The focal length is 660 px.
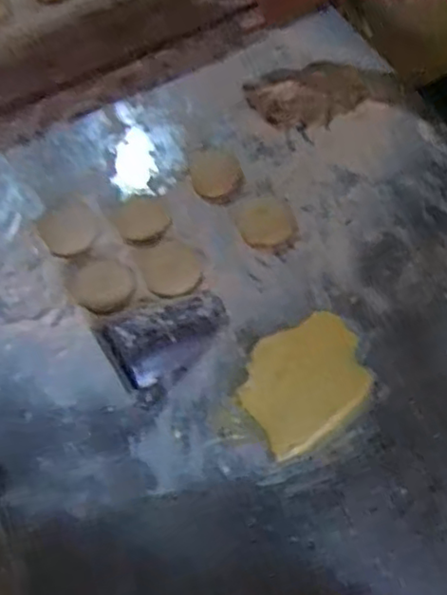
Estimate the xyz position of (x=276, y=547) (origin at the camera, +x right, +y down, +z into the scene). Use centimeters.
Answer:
(4.6, 21.7, 55.9)

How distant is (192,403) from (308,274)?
0.191 m

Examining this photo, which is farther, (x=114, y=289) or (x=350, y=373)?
(x=114, y=289)

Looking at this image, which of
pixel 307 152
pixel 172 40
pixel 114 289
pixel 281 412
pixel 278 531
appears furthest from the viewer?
pixel 172 40

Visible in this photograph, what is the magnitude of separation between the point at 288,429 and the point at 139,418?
5.79 inches

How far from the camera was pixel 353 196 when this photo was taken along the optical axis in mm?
773

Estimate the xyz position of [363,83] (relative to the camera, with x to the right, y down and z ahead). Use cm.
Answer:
(18.4, -28.0, 87.7)

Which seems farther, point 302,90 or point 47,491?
point 302,90

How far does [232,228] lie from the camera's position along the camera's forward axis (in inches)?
30.08

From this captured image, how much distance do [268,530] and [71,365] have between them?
0.890ft

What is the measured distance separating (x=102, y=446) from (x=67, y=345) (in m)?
0.128

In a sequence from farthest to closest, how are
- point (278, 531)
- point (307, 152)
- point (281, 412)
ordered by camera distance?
1. point (307, 152)
2. point (281, 412)
3. point (278, 531)

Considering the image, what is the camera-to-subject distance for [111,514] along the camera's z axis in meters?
0.595

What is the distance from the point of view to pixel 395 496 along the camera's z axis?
0.558 m

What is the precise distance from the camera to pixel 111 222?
31.29 inches

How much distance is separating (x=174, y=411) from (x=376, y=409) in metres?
0.196

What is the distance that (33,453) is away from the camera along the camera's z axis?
2.122 feet

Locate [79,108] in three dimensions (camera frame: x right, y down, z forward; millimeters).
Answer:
(-194, -255, 928)

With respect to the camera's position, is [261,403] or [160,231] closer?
[261,403]

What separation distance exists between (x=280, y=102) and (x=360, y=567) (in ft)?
1.936

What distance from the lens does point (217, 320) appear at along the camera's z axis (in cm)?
68.7

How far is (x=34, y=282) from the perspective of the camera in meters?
0.763

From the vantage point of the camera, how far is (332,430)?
0.604 meters
